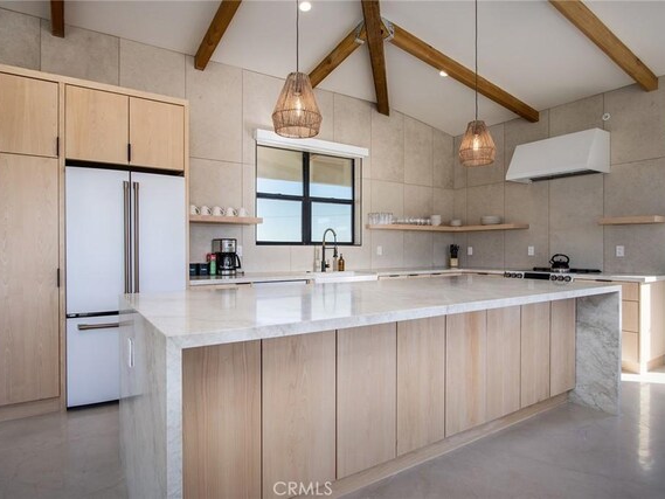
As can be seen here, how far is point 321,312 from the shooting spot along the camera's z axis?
1.45 metres

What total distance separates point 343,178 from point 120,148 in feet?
9.42

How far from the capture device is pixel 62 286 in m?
2.81

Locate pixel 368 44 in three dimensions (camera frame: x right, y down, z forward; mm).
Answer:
(369, -2096, 4120)

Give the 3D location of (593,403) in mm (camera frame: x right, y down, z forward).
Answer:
(1882, 1115, 2949)

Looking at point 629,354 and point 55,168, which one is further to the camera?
point 629,354

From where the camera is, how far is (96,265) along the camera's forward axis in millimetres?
2929

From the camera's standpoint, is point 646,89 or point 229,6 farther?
point 646,89

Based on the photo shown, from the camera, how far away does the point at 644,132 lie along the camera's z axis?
14.0 ft

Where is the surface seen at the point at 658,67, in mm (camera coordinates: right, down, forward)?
(3199, -1791, 4022)

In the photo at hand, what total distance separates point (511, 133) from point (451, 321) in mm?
4203

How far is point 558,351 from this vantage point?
9.50ft

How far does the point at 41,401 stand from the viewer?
2.78 meters

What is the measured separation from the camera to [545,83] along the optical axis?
4546mm

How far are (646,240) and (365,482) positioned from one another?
407cm

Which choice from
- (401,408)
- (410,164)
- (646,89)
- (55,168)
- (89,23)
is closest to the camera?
(401,408)

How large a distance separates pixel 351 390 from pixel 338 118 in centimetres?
395

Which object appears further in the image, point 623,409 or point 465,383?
point 623,409

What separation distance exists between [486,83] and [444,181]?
1.77 meters

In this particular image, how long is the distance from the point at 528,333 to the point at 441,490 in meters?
1.23

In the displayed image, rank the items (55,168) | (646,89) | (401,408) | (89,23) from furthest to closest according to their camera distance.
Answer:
(646,89), (89,23), (55,168), (401,408)

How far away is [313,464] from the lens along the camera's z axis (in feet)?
5.66

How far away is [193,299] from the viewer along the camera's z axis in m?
1.83
